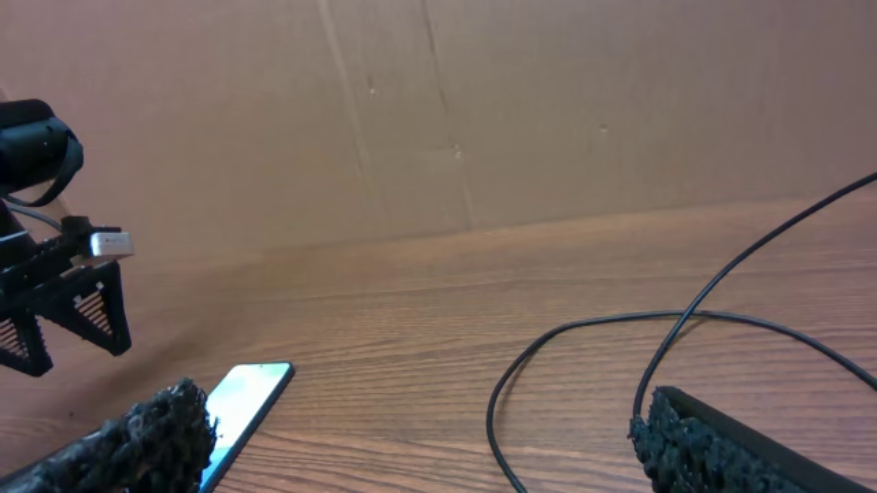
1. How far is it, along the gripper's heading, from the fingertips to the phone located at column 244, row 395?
9.6in or so.
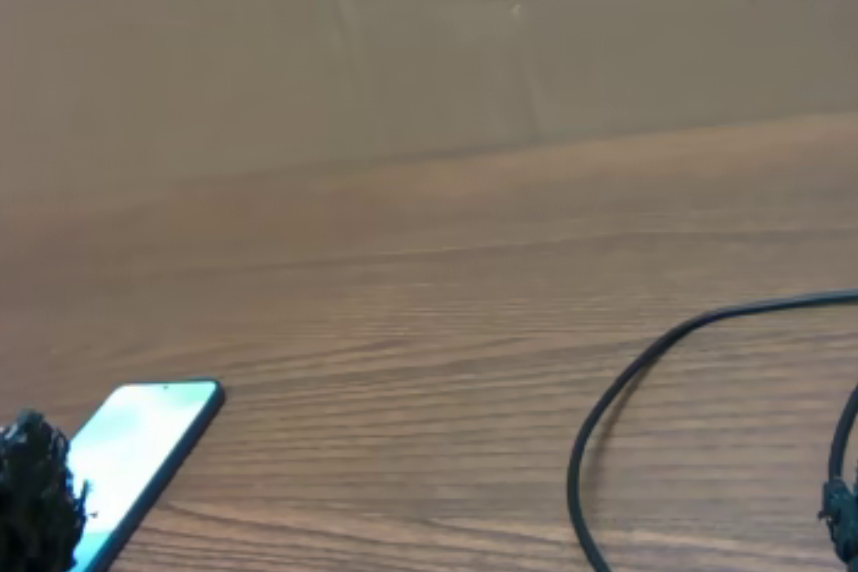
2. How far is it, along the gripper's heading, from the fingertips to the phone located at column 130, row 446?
9.5in or so.
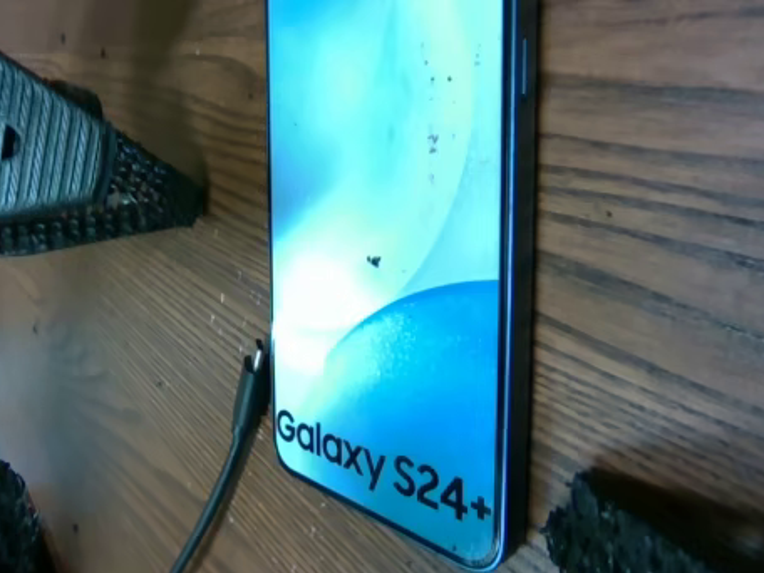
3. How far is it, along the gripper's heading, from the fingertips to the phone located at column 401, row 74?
1.9in or so.
